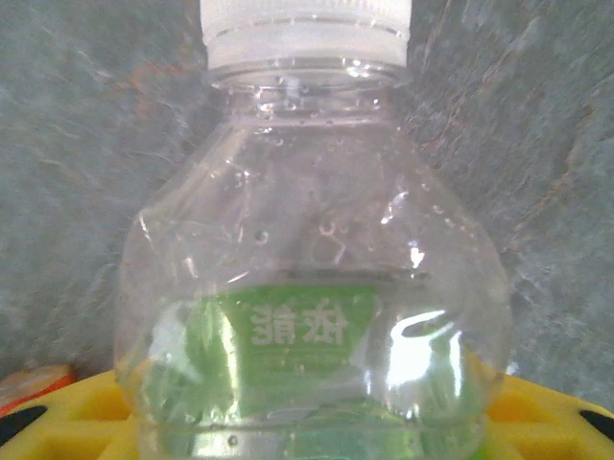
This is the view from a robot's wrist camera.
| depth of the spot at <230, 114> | 0.202 metres |
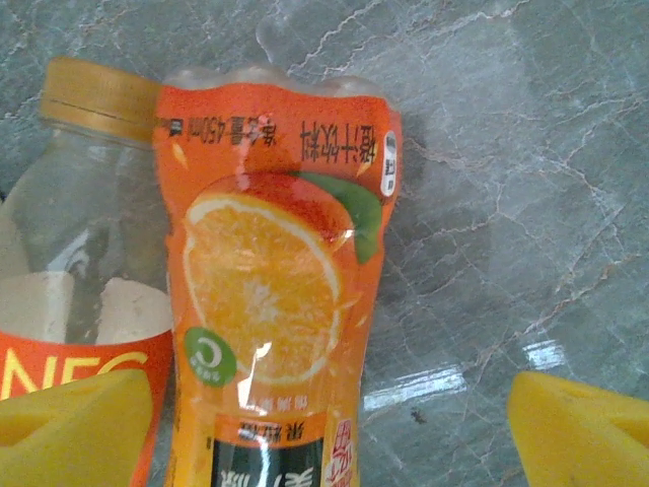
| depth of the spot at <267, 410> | 0.096 metres |
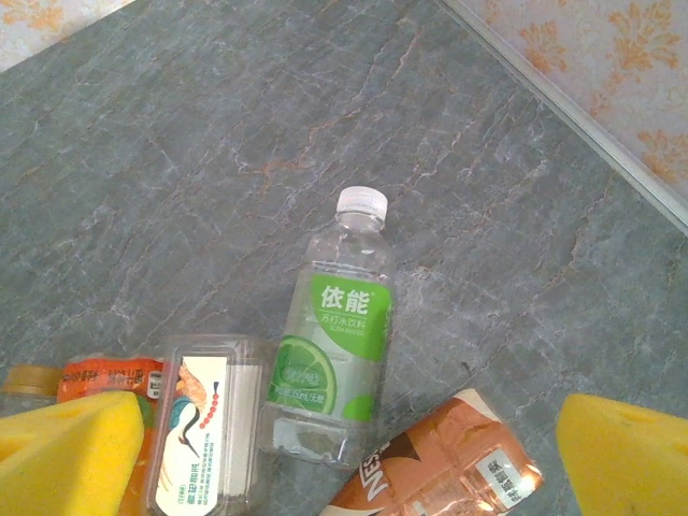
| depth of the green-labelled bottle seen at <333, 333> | 0.223 metres |
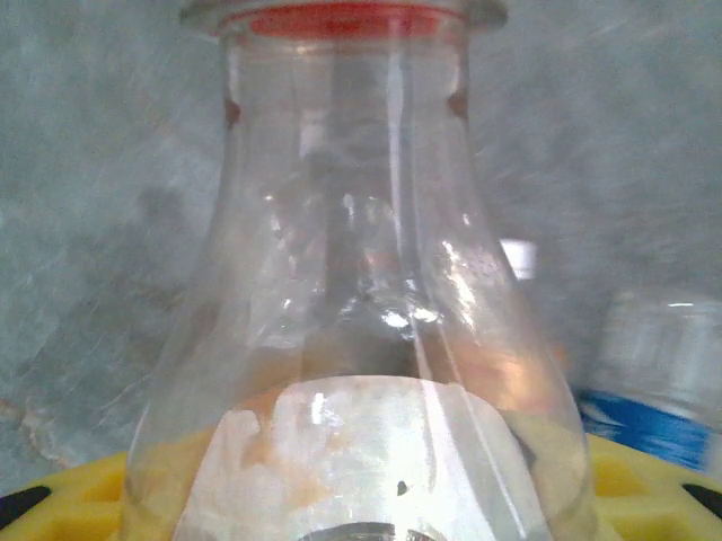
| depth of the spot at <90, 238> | 0.164 metres |
